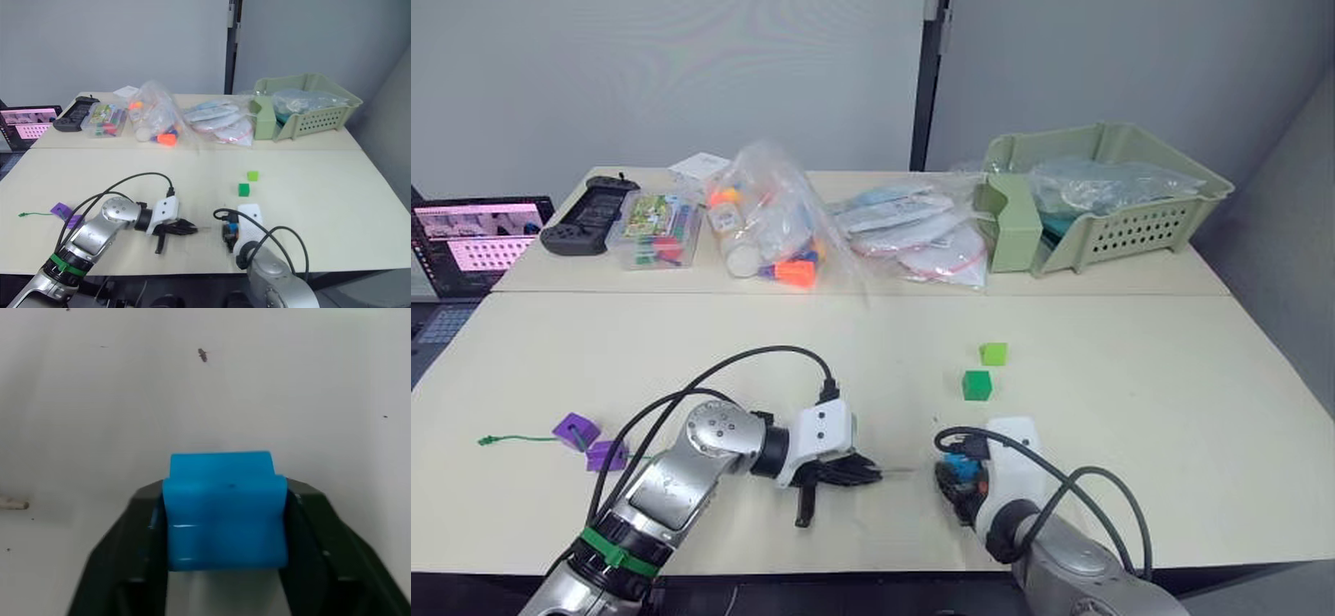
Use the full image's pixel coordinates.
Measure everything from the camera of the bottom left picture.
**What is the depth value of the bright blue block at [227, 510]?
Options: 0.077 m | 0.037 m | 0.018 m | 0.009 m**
0.077 m

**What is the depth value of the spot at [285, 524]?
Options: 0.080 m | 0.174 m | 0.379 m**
0.080 m

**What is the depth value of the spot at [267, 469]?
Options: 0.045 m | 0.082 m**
0.082 m

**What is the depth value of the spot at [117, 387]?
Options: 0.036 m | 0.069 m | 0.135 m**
0.135 m

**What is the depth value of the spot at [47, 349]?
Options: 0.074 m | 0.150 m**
0.150 m

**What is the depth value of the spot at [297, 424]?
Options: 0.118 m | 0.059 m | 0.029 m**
0.118 m

